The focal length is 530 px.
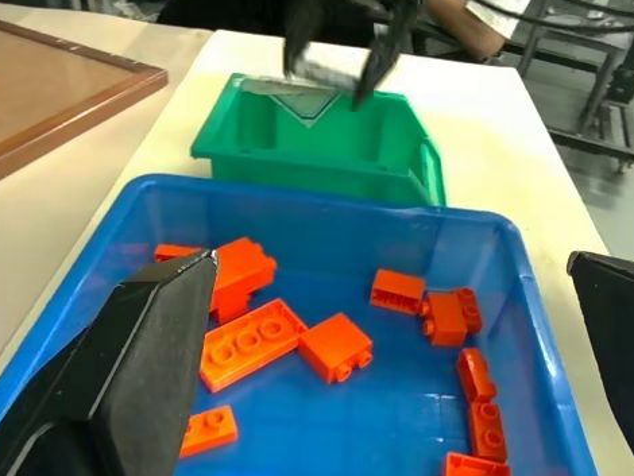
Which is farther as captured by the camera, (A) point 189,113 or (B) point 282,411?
(A) point 189,113

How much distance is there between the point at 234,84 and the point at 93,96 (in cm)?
17.1

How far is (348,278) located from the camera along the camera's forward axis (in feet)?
1.12

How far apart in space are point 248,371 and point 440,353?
0.11 meters

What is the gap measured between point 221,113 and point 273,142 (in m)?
0.08

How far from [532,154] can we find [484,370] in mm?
307

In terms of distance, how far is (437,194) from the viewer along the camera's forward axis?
1.241 ft

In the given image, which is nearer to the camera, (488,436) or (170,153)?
(488,436)

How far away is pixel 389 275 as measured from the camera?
12.92 inches

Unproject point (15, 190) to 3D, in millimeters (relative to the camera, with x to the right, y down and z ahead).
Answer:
(-215, -34, 394)

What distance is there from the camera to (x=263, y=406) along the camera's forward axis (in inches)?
10.48

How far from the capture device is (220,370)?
0.889 feet

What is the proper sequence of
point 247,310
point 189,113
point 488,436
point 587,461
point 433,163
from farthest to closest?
point 189,113 → point 433,163 → point 247,310 → point 488,436 → point 587,461

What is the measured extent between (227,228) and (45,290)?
0.11 m

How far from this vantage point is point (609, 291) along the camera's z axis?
85 millimetres

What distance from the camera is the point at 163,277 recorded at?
82 millimetres

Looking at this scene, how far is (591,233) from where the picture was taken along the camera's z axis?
41.6cm

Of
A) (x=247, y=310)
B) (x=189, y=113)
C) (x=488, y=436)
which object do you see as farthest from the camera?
(x=189, y=113)

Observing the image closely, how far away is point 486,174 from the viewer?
1.552 ft

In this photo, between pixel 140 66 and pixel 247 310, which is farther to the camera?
pixel 140 66

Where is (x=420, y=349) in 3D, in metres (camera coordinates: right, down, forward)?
(0.059, 0.064, 0.301)

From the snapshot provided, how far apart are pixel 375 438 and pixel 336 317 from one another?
6.9 centimetres

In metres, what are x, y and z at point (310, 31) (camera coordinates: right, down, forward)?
(-0.004, -0.139, 0.362)
